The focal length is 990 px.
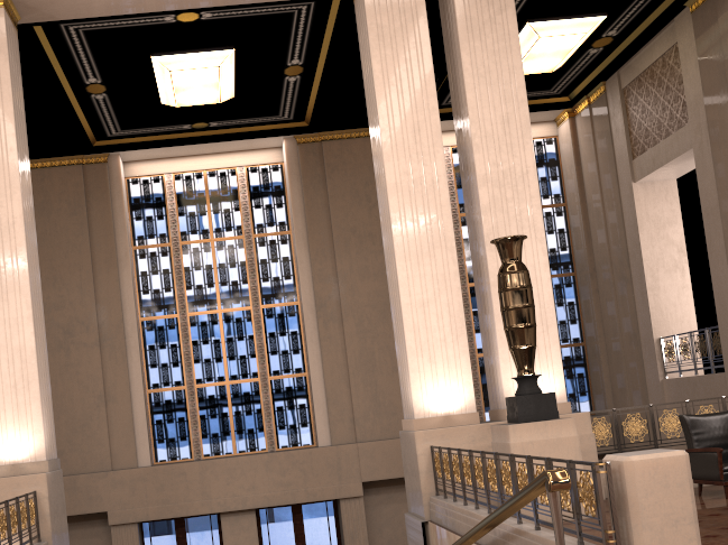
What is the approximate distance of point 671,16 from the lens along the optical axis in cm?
1487

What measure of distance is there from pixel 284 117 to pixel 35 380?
8348 millimetres

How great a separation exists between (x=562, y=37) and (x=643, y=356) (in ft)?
18.0

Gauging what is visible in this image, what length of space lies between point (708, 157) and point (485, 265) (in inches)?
183

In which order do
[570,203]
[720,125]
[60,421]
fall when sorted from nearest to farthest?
[720,125]
[60,421]
[570,203]

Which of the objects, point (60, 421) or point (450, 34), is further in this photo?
point (60, 421)

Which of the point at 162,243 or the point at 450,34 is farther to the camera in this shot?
the point at 162,243

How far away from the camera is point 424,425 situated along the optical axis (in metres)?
10.9

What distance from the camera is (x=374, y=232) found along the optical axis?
59.4ft

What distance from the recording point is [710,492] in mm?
10454

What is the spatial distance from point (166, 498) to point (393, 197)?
26.2 ft

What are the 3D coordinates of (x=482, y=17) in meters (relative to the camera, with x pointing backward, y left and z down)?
(-11.77, -1.35, -2.91)

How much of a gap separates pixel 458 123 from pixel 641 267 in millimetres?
6024

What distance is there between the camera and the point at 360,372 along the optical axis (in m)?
17.7

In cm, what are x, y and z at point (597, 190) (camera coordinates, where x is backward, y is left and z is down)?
(-1815, -412, -144)

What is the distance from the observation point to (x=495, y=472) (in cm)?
813

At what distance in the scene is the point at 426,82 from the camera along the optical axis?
11562 mm

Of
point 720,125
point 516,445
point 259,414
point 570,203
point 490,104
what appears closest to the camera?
point 516,445

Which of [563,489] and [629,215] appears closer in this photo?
[563,489]

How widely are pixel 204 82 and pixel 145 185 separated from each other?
422 cm

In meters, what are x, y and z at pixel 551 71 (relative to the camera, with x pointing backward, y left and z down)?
(-16.43, -2.97, -3.20)

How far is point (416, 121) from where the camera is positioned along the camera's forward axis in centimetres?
1148

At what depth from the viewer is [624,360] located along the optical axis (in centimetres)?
1761
